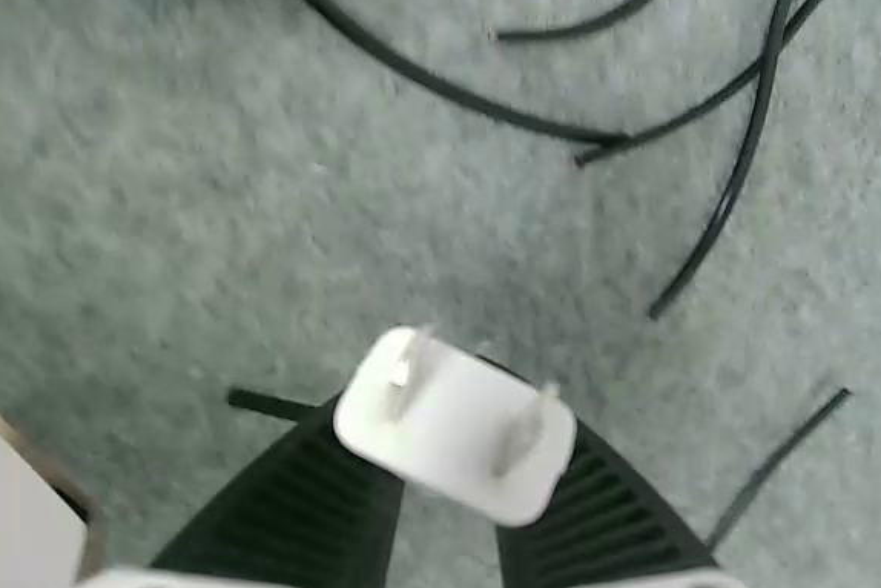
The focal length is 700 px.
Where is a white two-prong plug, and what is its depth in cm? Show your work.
Position in the image: (458, 422)
Edge pixels: (357, 373), (563, 472)
Span in pixels = √((563 − 357)² + (472 − 373)²) = 229 px
True span ≈ 3.2 cm
Depth = focal length × true span ÷ span in pixels = 700 × 3.2 ÷ 229 = 9.8 cm
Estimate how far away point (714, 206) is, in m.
0.276
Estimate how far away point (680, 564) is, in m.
0.085
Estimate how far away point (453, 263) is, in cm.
23.3
